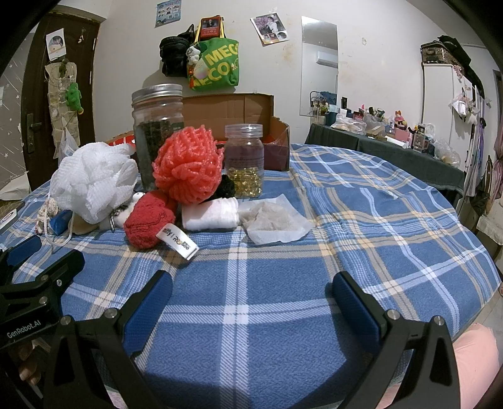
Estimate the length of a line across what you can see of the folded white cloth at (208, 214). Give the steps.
Physical size ≈ 4.7 cm
Opposite edges: (181, 216), (238, 212)
Size in pixels = √((238 − 181)² + (216 − 212)²) = 57 px
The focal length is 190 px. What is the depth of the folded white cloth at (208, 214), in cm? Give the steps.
Distance = focal length × physical size ÷ size in pixels = 190 × 4.7 ÷ 57 = 15.7 cm
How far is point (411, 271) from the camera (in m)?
0.108
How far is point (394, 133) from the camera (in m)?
1.013
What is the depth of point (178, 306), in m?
0.093
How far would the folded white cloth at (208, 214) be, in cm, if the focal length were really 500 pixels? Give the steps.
Distance = focal length × physical size ÷ size in pixels = 500 × 4.7 ÷ 57 = 41.2 cm
